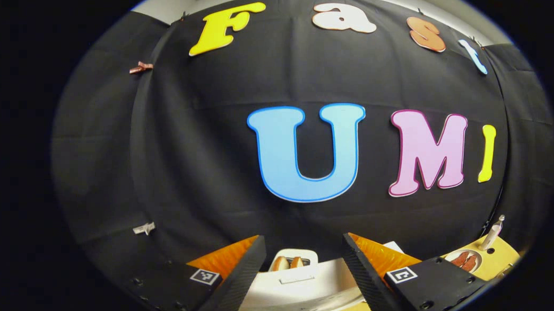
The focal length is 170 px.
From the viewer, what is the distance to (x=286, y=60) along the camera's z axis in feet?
1.447

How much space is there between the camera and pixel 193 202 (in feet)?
1.769

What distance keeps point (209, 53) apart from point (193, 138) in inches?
14.01

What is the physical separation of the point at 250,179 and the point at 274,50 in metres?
0.468

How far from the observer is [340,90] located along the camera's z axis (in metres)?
0.423

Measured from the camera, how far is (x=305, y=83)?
44.0 cm

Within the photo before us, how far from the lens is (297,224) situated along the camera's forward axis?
0.489 meters

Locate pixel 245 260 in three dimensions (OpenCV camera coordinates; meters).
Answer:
(-0.024, 0.079, 0.093)

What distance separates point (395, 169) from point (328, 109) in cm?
28.3

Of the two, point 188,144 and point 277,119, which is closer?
point 277,119

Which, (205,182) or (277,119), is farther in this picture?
(205,182)

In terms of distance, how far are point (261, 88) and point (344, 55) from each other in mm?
282

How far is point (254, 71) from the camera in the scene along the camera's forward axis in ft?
1.517

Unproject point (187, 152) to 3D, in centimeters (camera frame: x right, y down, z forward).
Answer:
(-30.7, -1.2, 51.9)

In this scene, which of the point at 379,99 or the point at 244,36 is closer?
the point at 379,99

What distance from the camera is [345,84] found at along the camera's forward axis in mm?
418

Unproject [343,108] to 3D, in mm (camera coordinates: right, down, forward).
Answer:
(180, -150, 426)

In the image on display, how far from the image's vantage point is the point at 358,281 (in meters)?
0.071

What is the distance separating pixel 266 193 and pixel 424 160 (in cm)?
51.8

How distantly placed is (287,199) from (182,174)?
0.375 metres

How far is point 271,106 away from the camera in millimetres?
465
